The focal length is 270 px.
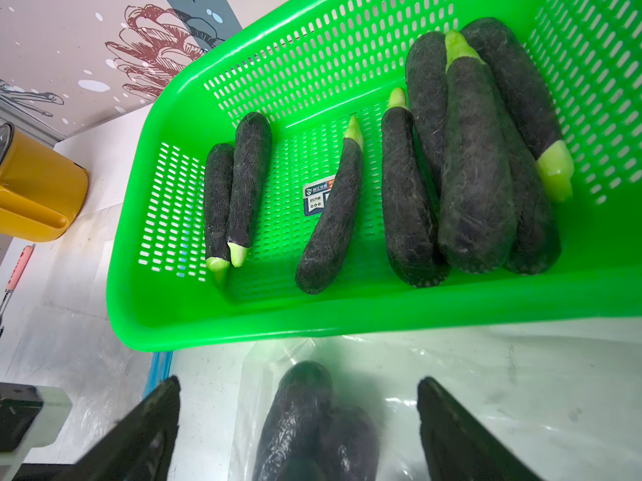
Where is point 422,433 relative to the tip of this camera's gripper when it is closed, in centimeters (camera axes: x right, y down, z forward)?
(4.2, 1.2, 0.0)

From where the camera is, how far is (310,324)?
0.139 m

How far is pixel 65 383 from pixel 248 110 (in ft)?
1.349

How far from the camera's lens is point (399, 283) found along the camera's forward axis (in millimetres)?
213

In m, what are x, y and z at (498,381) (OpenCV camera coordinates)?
(0.113, 0.084, 0.185)

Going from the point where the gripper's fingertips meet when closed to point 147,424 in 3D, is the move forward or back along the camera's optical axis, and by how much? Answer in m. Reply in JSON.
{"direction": "back", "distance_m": 0.023}

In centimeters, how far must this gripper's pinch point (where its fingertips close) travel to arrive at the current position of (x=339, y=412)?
10.6

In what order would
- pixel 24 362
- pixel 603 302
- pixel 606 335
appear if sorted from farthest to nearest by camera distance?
pixel 24 362 > pixel 606 335 > pixel 603 302

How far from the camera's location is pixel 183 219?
0.273 m

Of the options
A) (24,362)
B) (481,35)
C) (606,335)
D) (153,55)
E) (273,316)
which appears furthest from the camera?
(153,55)

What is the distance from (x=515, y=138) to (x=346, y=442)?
0.694 ft

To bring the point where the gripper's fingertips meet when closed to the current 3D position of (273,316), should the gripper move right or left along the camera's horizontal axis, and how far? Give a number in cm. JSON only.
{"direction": "left", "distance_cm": 1.9}

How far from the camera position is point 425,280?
18.7cm

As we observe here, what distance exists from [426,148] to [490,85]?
0.171 feet

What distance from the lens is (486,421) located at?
0.592 feet

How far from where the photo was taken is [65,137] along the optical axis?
662 mm

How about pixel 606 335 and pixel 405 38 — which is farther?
pixel 405 38

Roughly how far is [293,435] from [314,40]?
11.73 inches

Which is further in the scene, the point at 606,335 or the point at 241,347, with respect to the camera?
the point at 241,347

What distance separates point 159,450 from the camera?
80mm

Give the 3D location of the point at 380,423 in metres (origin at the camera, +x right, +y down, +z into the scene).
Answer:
(0.041, 0.122, 0.200)

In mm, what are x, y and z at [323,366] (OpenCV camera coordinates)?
(1, 97, 224)

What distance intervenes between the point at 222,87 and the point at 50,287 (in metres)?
0.441

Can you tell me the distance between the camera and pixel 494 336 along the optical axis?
19.3cm

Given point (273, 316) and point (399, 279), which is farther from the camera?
point (399, 279)

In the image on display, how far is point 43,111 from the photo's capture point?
0.585 m

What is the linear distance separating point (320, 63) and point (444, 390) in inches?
10.79
